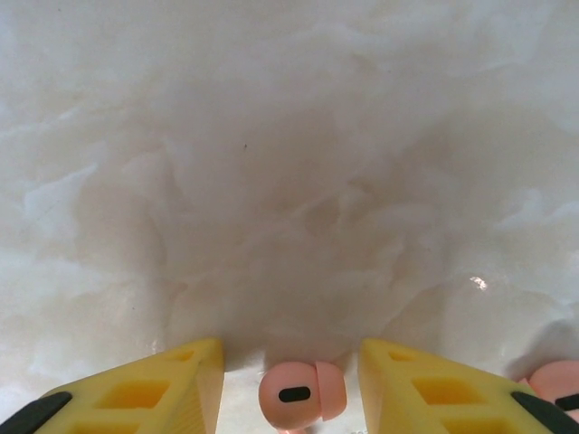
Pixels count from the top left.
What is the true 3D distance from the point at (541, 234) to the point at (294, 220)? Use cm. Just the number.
5.8
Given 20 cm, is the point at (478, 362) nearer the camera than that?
yes
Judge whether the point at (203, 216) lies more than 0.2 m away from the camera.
no
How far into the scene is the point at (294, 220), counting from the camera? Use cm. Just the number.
8.3
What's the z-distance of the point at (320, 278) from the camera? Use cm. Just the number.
8.7
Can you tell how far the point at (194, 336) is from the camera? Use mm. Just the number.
92
